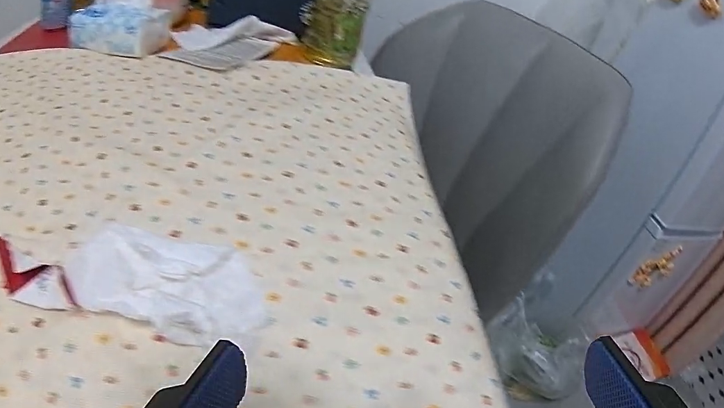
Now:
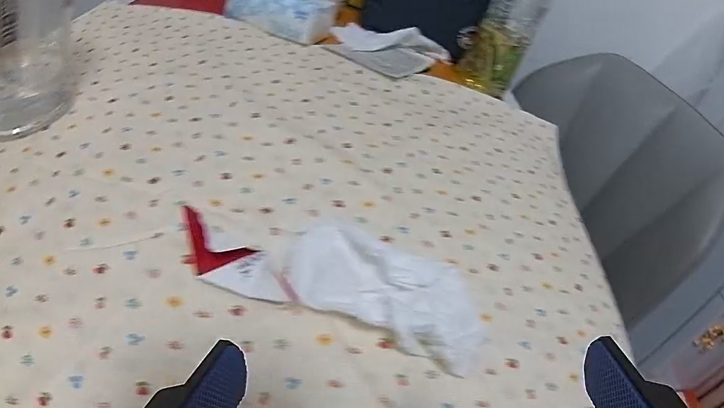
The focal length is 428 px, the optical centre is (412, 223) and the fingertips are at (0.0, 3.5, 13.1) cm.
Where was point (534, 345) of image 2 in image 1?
[332, 320]
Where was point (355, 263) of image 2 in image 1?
[134, 261]
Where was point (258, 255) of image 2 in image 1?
[52, 269]
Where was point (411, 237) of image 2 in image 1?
[203, 226]
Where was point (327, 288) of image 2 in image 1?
[101, 290]
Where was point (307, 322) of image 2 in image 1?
[91, 324]
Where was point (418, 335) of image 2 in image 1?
[179, 324]
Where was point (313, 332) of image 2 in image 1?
[94, 333]
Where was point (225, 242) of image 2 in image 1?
[30, 263]
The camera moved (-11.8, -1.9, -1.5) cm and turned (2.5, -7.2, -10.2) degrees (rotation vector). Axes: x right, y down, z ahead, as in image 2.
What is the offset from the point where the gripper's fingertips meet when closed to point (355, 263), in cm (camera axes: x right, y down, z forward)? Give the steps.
In image 1: (134, 261)
Lens distortion: too large to triangulate
Depth by eye ≈ 26.5 cm
Right of the camera = (x - centre x) * depth / focal length = (355 - 412) * 26.5 / 428 = -3.5 cm
Down from the camera = (y - centre y) * depth / focal length = (263 - 223) * 26.5 / 428 = 2.5 cm
From the fingertips = (right, down, depth) - fingertips = (-3.5, 2.5, 26.5) - (0.0, 3.5, 13.1) = (-3.5, -1.0, 13.4) cm
Between the fingers? no
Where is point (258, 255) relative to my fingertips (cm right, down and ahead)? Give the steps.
In image 1: (52, 269)
Lens distortion: too large to triangulate
Depth by eye ≈ 25.0 cm
Right of the camera ≈ -9.5 cm
Down from the camera ≈ 2.0 cm
From the fingertips = (right, down, depth) - fingertips = (-9.5, 2.0, 25.0) - (0.0, 3.5, 13.1) = (-9.5, -1.5, 11.9) cm
Between the fingers? no
